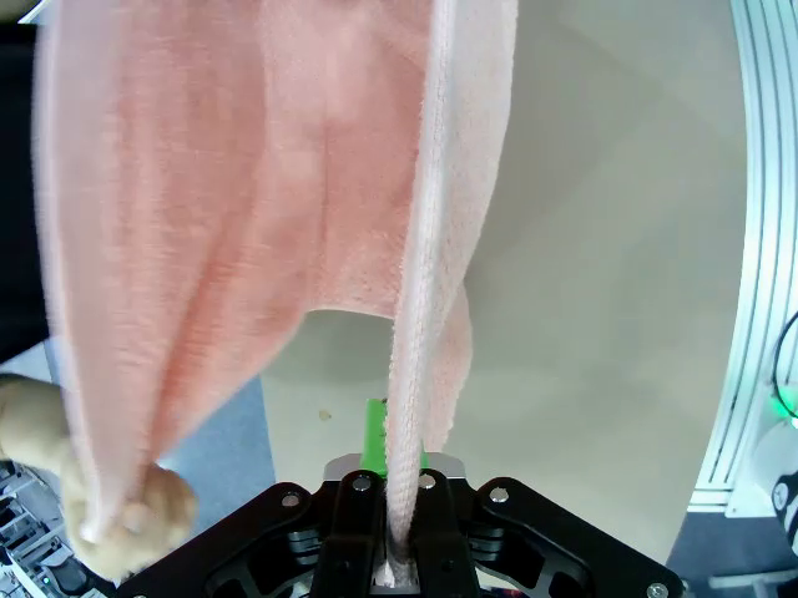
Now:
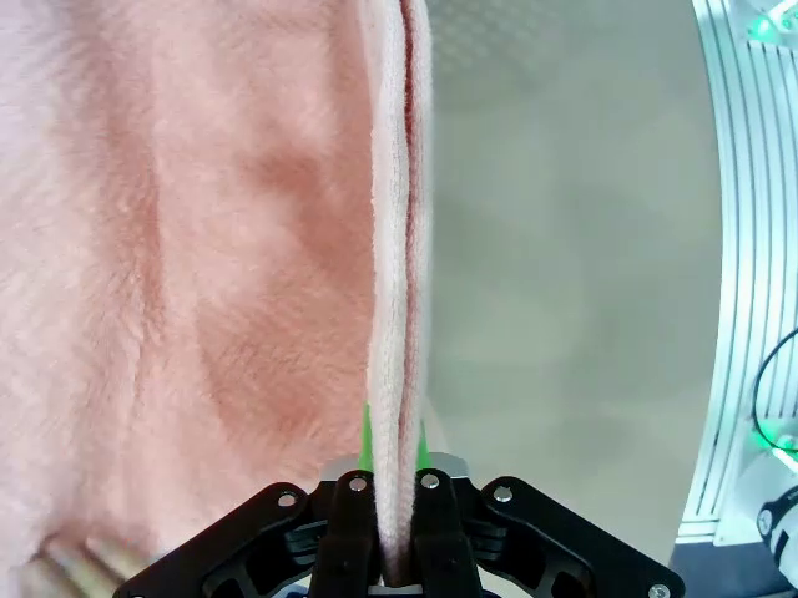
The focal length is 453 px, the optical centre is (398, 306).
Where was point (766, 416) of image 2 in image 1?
[786, 383]
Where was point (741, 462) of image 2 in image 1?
[758, 429]
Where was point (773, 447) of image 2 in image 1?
[792, 417]
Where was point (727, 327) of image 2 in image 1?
[750, 281]
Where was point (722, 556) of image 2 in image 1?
[733, 528]
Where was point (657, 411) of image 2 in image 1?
[674, 366]
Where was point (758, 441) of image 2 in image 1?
[777, 409]
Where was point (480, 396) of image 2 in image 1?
[483, 341]
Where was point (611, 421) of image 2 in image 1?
[624, 374]
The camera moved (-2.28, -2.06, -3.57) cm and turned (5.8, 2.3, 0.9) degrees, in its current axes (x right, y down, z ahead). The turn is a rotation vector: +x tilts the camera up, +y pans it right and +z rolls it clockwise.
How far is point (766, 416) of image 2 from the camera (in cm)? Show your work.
Same point in image 1: (786, 383)
Lens distortion: too large to triangulate
Estimated depth: about 53.4 cm
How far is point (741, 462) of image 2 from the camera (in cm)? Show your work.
Same point in image 1: (758, 429)
Lens distortion: too large to triangulate
Estimated depth: about 55.2 cm
